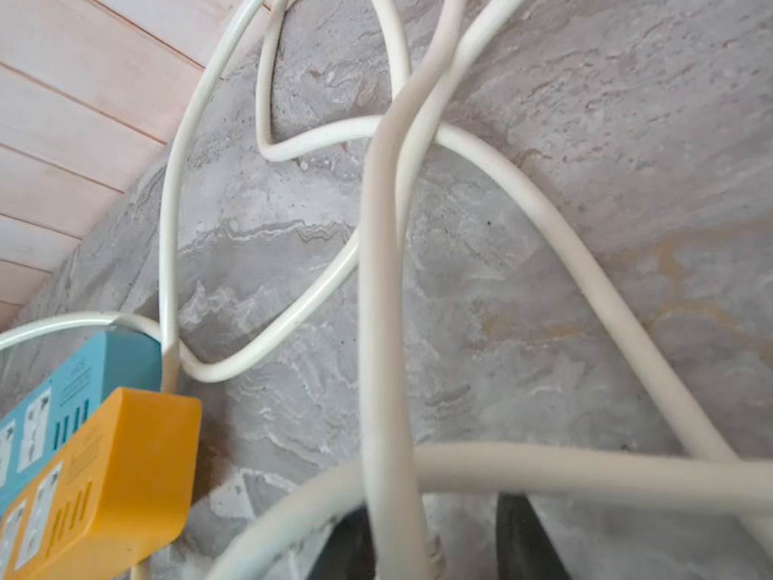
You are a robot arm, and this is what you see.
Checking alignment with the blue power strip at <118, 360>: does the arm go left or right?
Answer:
Left
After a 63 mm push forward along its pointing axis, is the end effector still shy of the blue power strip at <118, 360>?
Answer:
Yes
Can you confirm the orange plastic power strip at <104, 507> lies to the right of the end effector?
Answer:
No
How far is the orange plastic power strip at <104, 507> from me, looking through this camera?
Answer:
173 mm
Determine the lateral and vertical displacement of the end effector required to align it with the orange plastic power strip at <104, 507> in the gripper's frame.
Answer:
117 mm left, 68 mm down
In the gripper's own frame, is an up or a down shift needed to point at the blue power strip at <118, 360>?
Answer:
Down
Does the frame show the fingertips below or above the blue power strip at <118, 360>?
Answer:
Below
